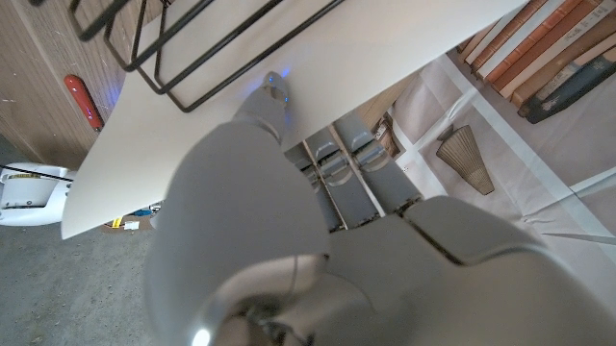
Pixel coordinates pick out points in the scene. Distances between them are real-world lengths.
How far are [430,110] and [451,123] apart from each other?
54mm

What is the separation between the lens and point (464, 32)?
9.5cm

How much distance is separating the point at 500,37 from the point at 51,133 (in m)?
0.771

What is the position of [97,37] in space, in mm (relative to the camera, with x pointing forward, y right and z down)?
(276, -265, -168)

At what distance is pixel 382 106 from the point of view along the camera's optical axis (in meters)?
0.543

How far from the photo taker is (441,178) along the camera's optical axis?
1.487 feet

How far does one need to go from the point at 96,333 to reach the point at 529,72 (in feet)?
3.651

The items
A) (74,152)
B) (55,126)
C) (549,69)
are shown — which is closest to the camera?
(549,69)

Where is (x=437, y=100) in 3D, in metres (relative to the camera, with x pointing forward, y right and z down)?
(0.446, 0.279, -0.150)

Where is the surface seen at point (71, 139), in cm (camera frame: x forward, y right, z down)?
(39.1, -42.3, -6.5)

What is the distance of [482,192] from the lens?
0.388 meters

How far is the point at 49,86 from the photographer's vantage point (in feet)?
1.017

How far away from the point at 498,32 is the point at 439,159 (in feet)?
0.694

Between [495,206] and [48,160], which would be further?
[48,160]

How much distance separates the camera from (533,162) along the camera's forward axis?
32.5cm

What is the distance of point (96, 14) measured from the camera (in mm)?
256

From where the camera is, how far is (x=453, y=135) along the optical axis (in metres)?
0.423

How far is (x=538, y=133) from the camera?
31.8 cm

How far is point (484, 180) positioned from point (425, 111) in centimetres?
17.4

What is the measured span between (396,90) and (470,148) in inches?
7.86

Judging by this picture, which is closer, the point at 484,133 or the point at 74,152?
the point at 484,133

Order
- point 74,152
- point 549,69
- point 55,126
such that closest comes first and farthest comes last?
point 549,69 → point 55,126 → point 74,152

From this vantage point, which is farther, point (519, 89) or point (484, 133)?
point (484, 133)
